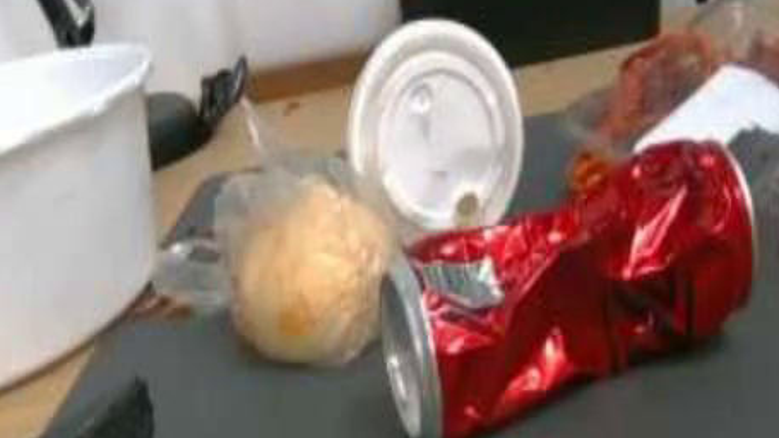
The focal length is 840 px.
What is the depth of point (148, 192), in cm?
46.1
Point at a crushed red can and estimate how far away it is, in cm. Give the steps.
Position in the image: (523, 308)
Endpoints: (385, 363), (752, 215)
Apparent size = sqrt((752 - 385)^2 + (363 - 215)^2) = 396 px
Actual size ≈ 13.9 cm
Distance = focal length * actual size / apparent size = 840 * 13.9 / 396 = 29.5 cm
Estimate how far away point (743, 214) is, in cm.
30.3
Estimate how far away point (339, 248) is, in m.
0.365
